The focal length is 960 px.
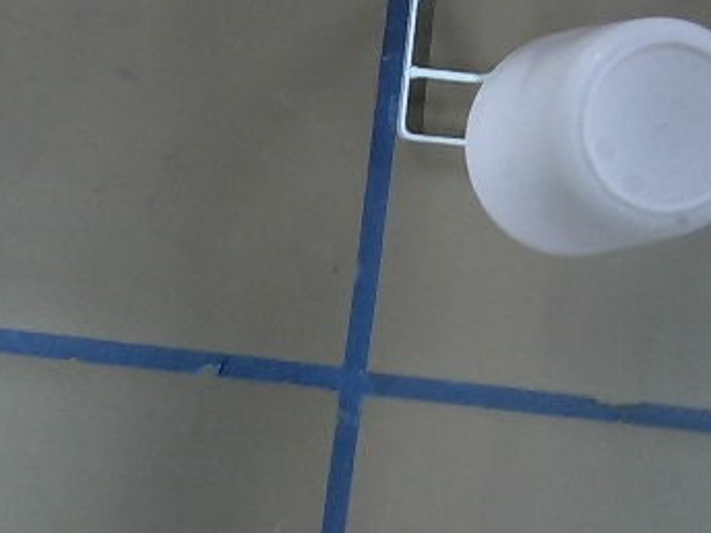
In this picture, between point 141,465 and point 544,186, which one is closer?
point 544,186

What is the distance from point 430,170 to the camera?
0.405 meters

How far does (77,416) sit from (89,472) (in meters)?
0.024

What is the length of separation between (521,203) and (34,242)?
21.1 cm

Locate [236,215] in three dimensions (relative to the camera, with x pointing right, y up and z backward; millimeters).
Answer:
(-50, 21, -400)

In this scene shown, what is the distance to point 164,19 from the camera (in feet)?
1.289

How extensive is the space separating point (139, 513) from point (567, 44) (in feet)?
0.865

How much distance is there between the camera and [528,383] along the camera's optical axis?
41.4 cm

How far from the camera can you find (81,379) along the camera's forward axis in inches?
15.79

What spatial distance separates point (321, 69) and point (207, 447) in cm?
16.5

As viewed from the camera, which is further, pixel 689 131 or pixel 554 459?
pixel 554 459

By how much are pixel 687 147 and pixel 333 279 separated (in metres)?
0.187

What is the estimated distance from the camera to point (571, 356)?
0.414m

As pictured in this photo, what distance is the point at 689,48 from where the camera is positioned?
0.809ft

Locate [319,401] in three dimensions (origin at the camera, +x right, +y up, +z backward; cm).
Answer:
(-1.5, -5.7, -40.9)

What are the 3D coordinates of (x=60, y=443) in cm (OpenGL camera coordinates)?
(-12.2, -7.3, -40.2)

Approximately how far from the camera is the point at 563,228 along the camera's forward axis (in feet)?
0.914

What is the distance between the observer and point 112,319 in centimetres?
40.0

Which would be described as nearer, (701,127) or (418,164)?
(701,127)

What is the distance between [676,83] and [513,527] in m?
0.234

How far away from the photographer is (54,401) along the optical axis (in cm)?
40.1
